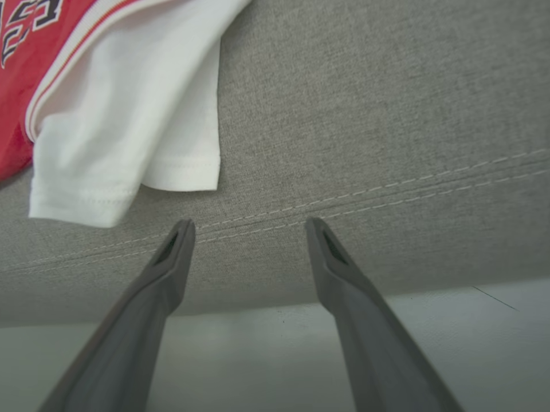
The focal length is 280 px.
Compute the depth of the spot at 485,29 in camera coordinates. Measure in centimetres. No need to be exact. 11
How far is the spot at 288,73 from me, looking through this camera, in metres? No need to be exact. 0.12
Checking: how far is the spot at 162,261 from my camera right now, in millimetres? 81
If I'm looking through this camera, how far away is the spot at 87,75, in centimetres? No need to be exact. 11
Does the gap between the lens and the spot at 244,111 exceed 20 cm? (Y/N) N.
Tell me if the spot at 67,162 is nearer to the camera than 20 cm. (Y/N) Y.
